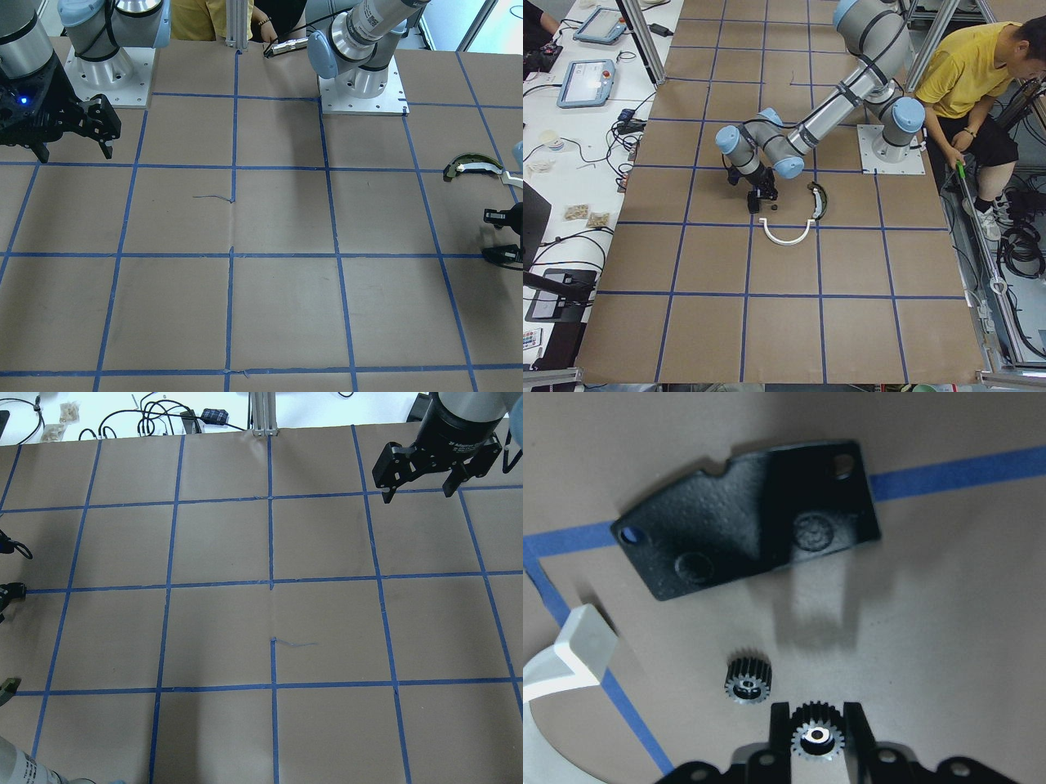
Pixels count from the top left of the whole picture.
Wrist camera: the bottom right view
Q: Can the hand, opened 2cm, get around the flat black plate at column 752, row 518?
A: no
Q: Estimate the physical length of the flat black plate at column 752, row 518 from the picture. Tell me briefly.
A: About 8.7cm.
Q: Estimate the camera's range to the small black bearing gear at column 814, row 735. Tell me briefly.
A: The small black bearing gear at column 814, row 735 sits about 12.9cm away.
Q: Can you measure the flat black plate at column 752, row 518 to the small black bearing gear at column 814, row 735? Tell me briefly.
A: Looks like 7.6cm.
